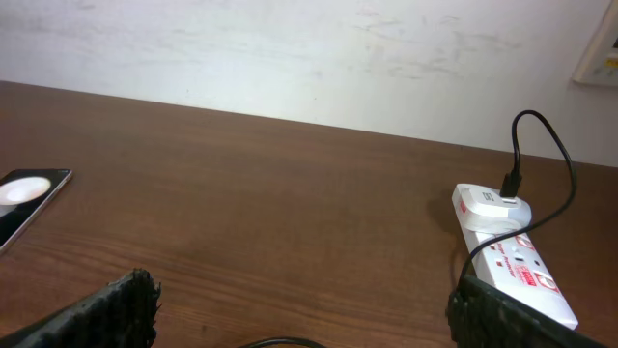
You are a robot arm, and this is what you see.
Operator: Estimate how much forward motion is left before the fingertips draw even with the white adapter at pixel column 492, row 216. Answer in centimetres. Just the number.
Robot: 21.4
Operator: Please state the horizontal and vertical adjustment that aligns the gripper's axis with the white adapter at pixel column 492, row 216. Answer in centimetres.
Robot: 19.8 to the right; 10.9 down
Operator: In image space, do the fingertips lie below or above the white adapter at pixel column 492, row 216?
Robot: below
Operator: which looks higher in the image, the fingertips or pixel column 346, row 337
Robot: the fingertips
